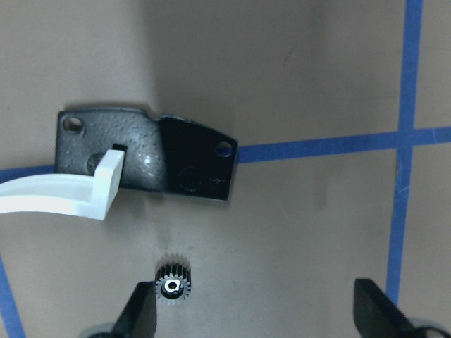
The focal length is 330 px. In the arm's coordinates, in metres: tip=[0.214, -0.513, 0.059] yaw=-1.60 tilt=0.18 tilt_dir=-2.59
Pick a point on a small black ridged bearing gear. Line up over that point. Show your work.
Small black ridged bearing gear: pixel (173, 278)
Where the gripper would land: (238, 237)
Gap right in the image ~ -0.043 m
Gap up in the image ~ -0.023 m
Image right, in the arm's axes = (cos(yaw), sin(yaw)) = (cos(-1.60), sin(-1.60)) = (-0.029, -1.000)
Image up, in the arm's axes = (-sin(yaw), cos(yaw)) = (1.000, -0.029)
Move = gap right * image right + gap up * image up = -0.043 * (-0.029, -1.000) + (-0.023) * (1.000, -0.029) = (-0.022, 0.044) m
New position = tip + move = (0.214, -0.513) + (-0.022, 0.044) = (0.192, -0.469) m
Length of the move = sqrt((-0.022)**2 + 0.044**2) = 0.049 m
Lined up before moving (within 0.02 m)? 0.049 >= 0.02, so no
